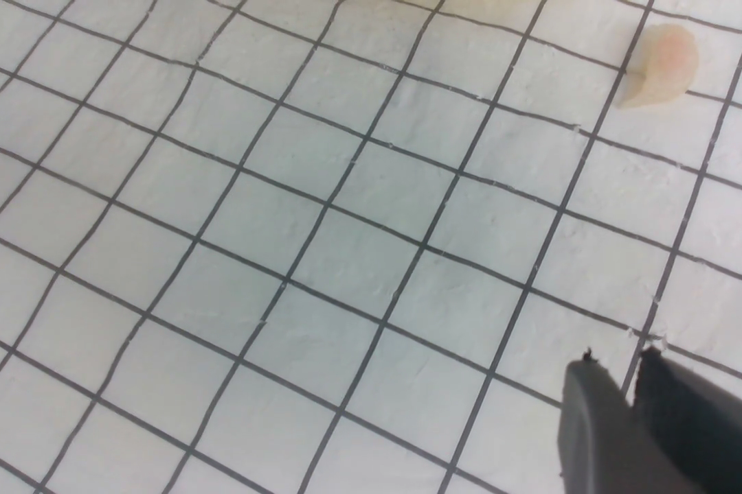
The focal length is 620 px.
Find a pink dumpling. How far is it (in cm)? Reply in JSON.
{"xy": [665, 62], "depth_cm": 29.3}
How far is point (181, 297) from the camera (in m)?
0.280
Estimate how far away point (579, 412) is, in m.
0.092
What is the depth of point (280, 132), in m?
0.308
